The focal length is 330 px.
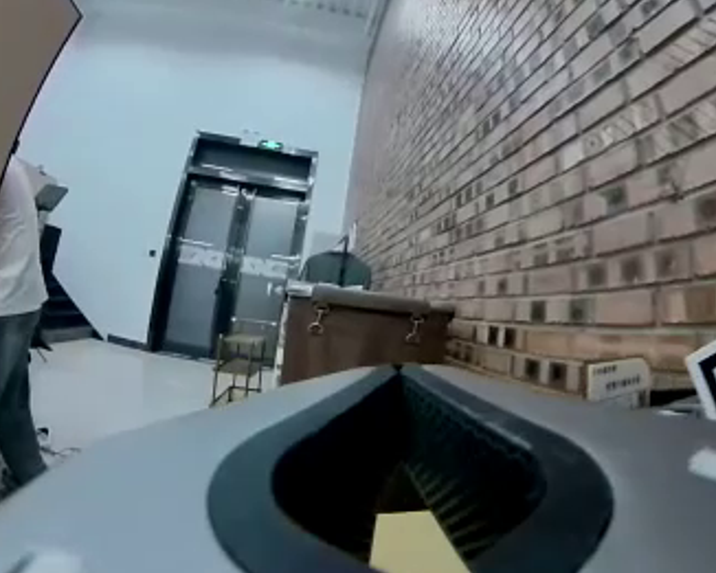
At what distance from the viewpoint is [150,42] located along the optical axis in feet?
12.95

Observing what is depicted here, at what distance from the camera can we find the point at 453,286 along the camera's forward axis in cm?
103.9

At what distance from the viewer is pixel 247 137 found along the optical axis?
14.172ft

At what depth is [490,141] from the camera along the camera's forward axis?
84.9 centimetres

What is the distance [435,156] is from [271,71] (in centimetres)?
446.5

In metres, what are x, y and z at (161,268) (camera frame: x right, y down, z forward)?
(-2.602, -0.149, 4.145)

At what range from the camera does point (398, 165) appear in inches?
74.26

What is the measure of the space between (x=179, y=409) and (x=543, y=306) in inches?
114.12

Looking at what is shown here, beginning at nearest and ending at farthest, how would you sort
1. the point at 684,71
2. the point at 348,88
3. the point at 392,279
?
the point at 684,71
the point at 392,279
the point at 348,88

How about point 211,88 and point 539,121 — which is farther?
point 211,88

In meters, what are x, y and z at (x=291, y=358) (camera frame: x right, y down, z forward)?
(-0.152, 0.167, 0.770)

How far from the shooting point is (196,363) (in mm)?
4223

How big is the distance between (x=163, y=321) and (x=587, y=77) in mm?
4928

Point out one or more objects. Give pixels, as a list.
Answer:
- person (12,295)

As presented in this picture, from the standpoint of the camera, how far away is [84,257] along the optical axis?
393.2cm

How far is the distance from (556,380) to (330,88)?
5207 mm

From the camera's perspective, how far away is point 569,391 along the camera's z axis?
0.53 metres

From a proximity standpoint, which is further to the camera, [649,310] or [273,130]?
[273,130]
